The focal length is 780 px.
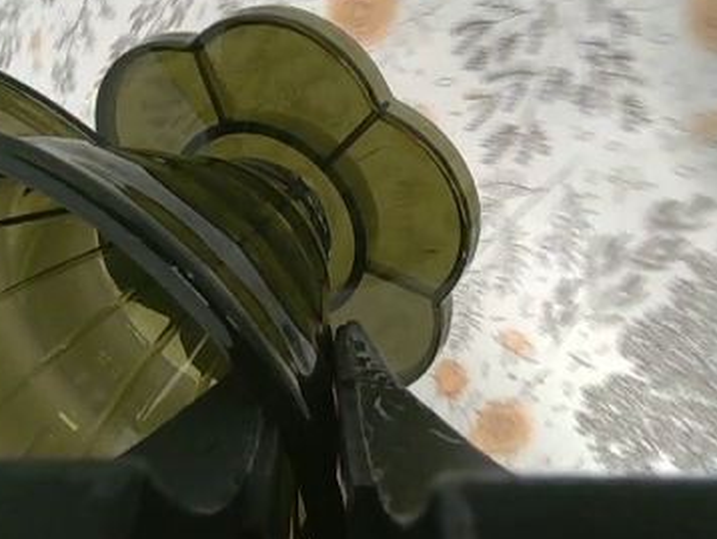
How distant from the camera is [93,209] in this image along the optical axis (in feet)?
0.311

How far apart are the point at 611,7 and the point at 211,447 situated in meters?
0.347

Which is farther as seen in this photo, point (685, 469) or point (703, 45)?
point (685, 469)

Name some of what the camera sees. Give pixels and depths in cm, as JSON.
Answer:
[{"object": "olive translucent plastic dripper", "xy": [43, 289], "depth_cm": 16.3}]

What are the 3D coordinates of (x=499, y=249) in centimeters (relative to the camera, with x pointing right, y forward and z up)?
(7.5, 42.0, 1.1)

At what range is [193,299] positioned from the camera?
9.7 centimetres

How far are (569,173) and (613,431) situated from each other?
137 mm

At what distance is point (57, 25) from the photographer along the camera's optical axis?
0.518 metres

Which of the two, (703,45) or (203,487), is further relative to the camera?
(703,45)

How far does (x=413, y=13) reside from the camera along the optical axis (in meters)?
0.411

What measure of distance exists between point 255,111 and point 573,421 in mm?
315

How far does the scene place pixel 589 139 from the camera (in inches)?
15.23

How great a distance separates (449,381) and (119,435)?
0.988ft

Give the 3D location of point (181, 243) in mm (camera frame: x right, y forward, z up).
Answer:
(-23, 99, 3)

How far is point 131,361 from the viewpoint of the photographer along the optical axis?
0.174m

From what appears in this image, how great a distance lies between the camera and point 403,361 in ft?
0.590

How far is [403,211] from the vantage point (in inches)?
6.45

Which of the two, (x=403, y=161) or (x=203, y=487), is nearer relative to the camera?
(x=203, y=487)
